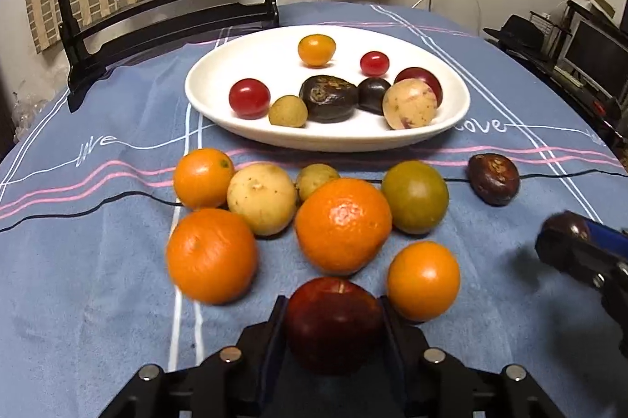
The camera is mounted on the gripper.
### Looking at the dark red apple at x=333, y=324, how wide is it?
Maybe 3.5 cm.

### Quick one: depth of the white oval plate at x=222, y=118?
15.2 cm.

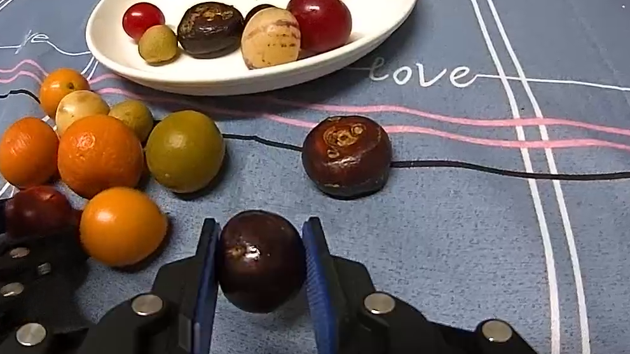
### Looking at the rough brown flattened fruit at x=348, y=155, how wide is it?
Maybe 4.0 cm.

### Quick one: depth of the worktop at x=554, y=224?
13.3 cm.

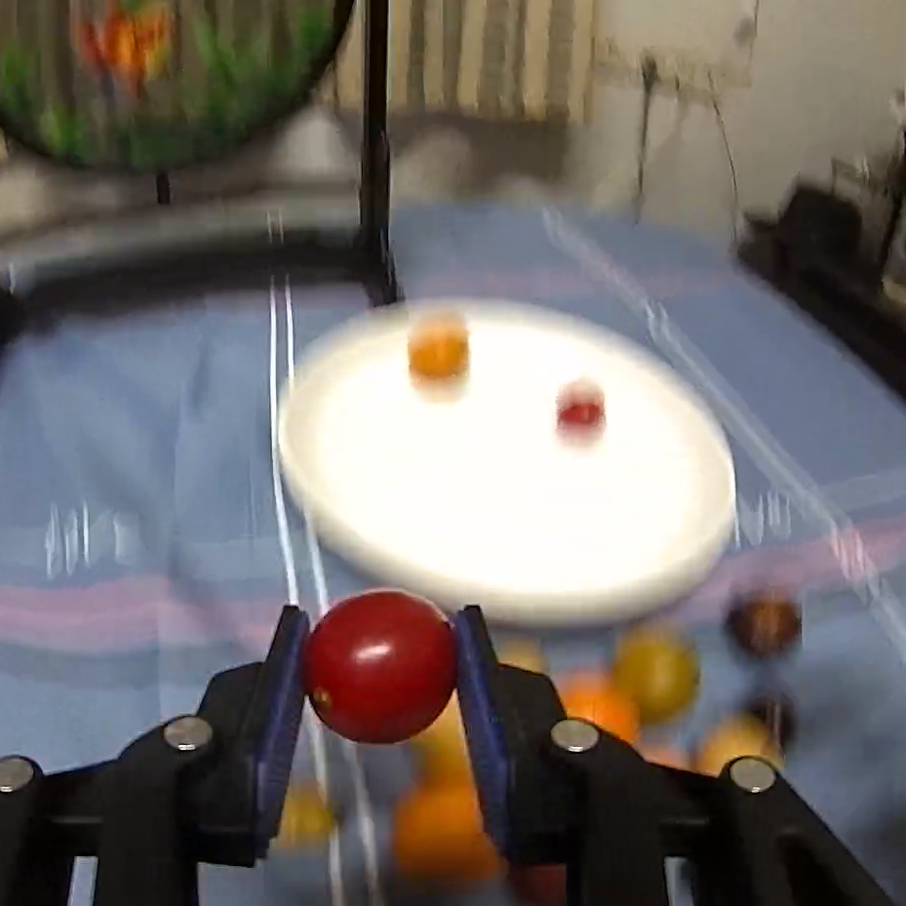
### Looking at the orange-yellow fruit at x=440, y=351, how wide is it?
Maybe 4.0 cm.

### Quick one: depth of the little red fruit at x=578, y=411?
33.9 cm.

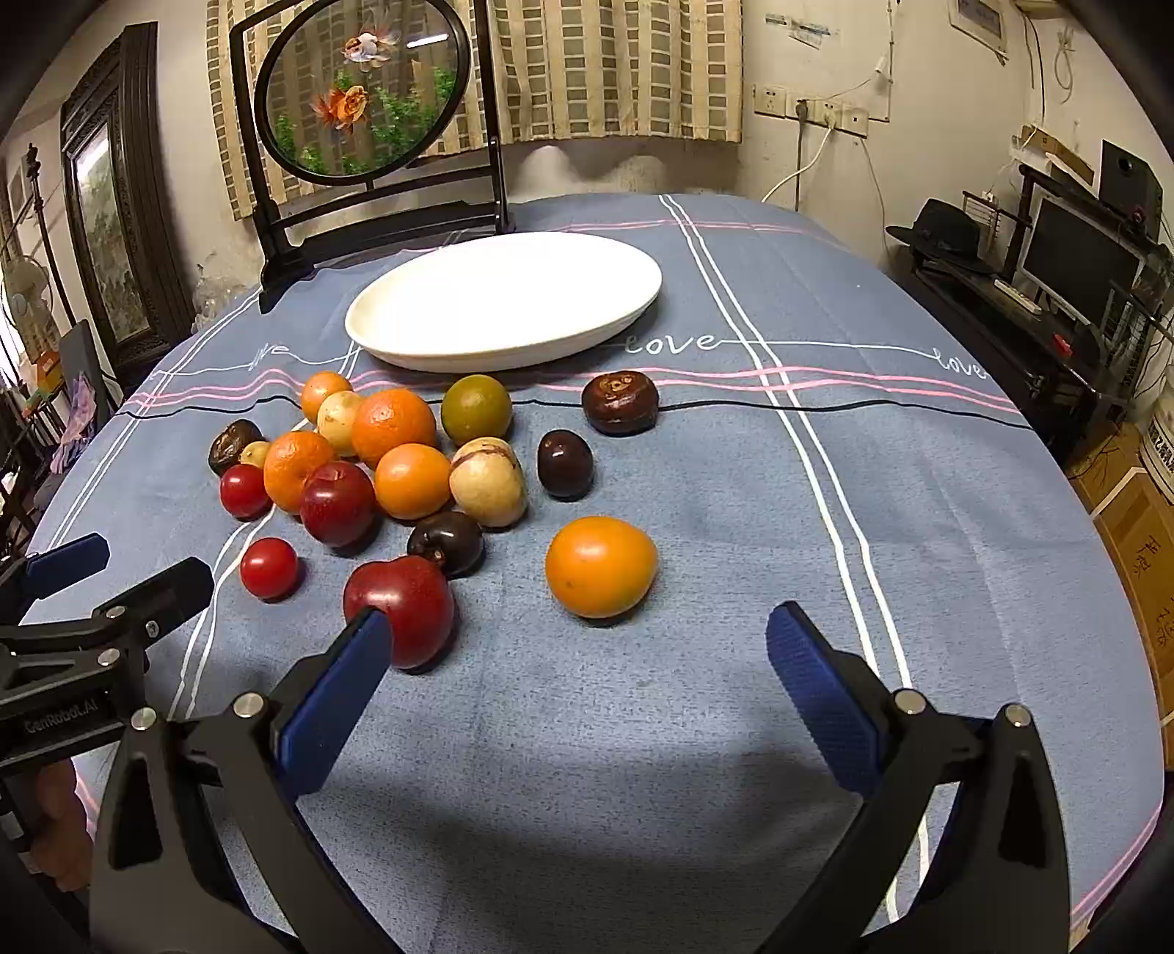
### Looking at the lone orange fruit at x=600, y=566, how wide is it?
Maybe 4.0 cm.

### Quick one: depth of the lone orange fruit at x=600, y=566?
14.8 cm.

